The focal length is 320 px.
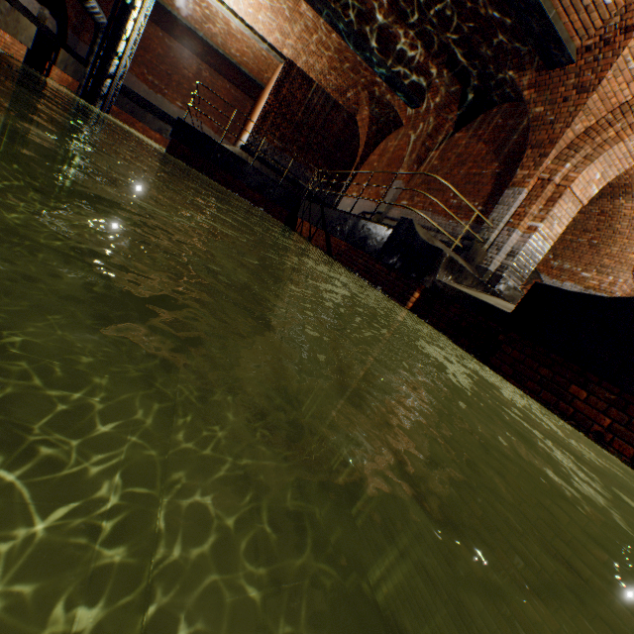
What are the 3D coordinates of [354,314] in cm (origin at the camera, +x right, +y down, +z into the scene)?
(78, -5, 666)

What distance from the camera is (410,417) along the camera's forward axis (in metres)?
4.73

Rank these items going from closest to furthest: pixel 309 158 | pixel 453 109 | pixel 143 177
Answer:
1. pixel 453 109
2. pixel 309 158
3. pixel 143 177

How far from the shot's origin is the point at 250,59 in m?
15.7

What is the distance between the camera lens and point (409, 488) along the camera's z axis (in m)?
4.07

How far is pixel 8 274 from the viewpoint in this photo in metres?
7.28

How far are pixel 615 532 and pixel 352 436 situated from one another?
356 centimetres

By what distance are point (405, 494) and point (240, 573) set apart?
229 cm

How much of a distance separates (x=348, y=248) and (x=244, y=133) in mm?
12758

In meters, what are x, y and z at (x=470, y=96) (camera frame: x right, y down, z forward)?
(4.41, -6.34, 9.12)

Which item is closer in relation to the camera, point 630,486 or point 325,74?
point 630,486

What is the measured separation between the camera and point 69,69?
1304 cm

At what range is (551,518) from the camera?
2836mm

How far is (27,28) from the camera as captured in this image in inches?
383

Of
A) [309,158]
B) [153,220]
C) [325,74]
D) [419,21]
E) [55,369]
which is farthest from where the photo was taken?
[309,158]

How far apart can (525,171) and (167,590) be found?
9494 millimetres

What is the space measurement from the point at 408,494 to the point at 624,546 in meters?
2.08

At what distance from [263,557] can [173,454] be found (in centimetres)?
210

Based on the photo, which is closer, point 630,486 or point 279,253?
point 630,486

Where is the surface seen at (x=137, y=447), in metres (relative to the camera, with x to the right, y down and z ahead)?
(-2.85, 2.07, 5.03)

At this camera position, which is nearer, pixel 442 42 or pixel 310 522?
pixel 310 522

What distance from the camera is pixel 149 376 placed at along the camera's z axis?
260 inches

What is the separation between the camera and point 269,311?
11.0 meters
